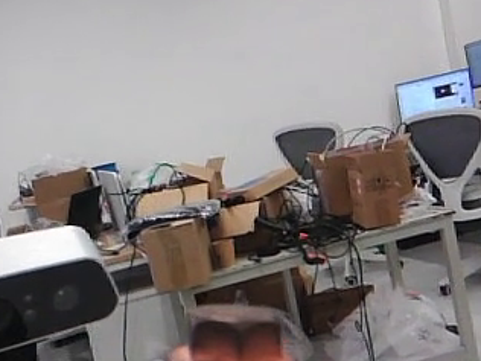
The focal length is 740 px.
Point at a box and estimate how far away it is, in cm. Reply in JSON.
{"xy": [177, 247], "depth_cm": 229.5}
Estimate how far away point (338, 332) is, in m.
2.74
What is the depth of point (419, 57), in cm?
441.9
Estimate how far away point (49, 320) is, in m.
0.19
